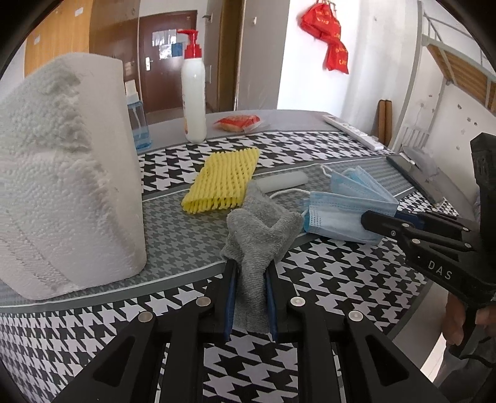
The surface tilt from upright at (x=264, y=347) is 90 degrees.
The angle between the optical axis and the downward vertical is 48 degrees.
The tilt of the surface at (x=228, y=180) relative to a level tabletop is 15 degrees.
